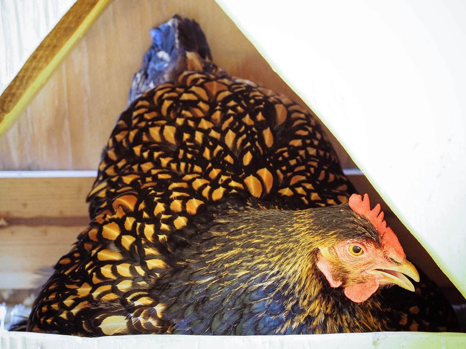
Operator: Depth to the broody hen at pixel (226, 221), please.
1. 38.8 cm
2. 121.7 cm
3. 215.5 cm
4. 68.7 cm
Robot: 1
